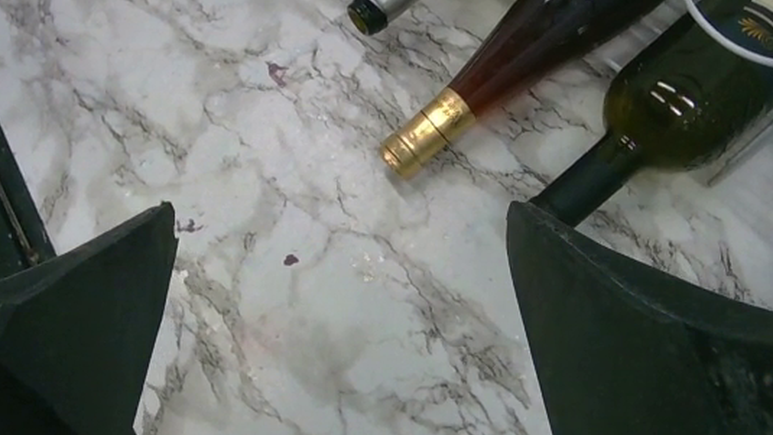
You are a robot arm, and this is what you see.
**Question:** Right or left: which way would the wine bottle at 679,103 need to move to be horizontally centred in the frame?
**Answer:** Left.

**Question:** To reach the gold cap at 448,116, which way would the wine bottle need to slide across the image, right or left?
**Answer:** Left.

**Question:** If the gripper travels 80 millimeters the way it's pointing, do its fingertips stop short of the point level with the wine bottle? Write 1 for yes and 0 for no.
**Answer:** 1

